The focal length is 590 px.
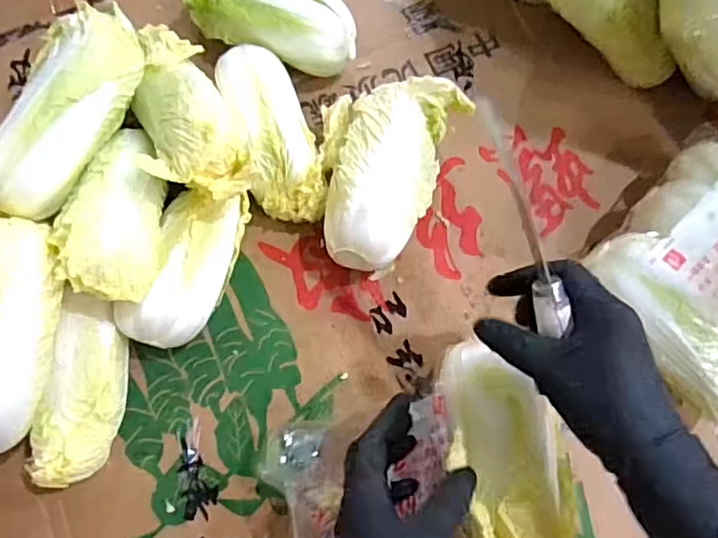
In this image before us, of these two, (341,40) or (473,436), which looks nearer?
(473,436)

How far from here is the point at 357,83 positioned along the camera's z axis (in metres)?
0.549

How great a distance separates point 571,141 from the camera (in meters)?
0.540

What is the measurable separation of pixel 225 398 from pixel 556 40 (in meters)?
0.456

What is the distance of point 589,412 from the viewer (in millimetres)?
314

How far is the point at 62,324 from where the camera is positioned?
1.348 feet

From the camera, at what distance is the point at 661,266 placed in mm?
420

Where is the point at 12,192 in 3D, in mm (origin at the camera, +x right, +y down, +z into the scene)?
(-238, -53, 392)

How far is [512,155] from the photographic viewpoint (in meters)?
0.531

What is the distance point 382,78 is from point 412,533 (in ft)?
1.291

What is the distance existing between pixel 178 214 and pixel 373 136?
0.541ft

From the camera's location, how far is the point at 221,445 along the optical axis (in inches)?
17.53

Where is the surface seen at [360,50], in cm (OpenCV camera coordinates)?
(0.1, -20.9, 55.3)

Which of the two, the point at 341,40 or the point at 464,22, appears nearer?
the point at 341,40

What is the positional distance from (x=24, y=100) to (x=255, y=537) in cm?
34.8

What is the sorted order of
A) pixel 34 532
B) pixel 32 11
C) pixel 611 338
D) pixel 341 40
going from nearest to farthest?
1. pixel 611 338
2. pixel 34 532
3. pixel 341 40
4. pixel 32 11

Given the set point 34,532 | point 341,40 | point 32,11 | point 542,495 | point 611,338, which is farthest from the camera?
point 32,11

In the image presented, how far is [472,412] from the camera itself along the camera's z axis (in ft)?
1.285

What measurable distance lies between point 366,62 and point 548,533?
419mm

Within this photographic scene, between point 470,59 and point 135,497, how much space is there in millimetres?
479

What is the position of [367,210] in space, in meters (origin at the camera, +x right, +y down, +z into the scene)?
(0.006, -0.045, 0.443)

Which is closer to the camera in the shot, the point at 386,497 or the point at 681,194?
the point at 386,497

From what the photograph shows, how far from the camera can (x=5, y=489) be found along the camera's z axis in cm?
43.5
